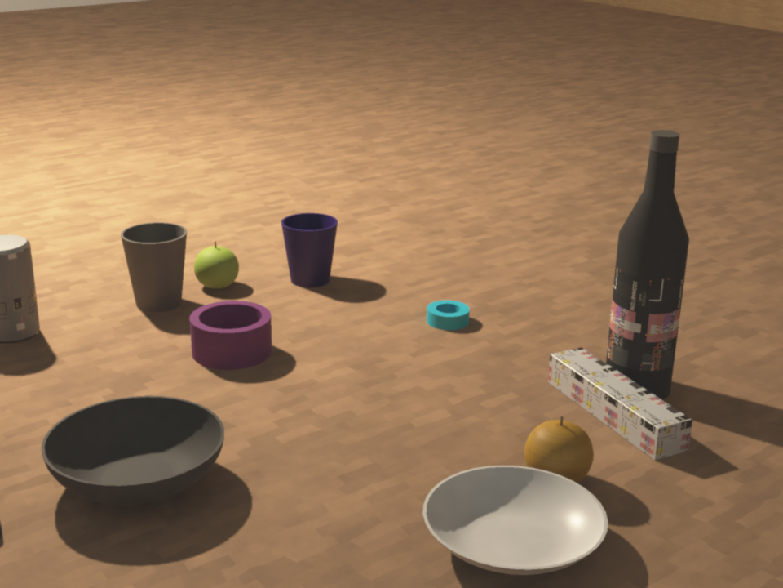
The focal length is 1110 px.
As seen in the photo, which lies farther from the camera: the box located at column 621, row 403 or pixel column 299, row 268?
Probably pixel column 299, row 268.
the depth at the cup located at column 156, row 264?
I'd estimate 4.7 ft.
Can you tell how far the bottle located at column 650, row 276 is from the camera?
About 3.9 ft from the camera.
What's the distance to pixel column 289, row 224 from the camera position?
Maybe 5.2 ft.
